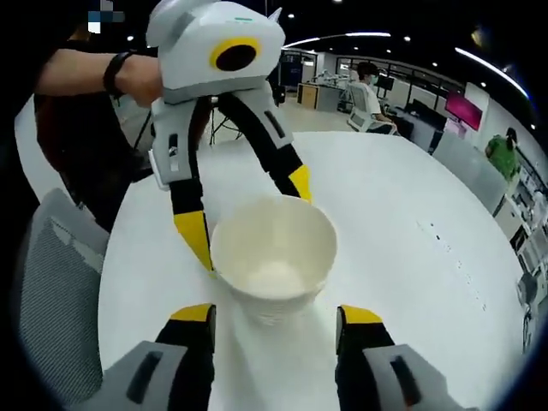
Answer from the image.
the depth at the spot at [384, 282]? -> 8 inches.
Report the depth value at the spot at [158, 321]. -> 6 inches.
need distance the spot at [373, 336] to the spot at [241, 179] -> 13 inches.
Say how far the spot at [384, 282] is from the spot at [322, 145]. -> 16 inches.
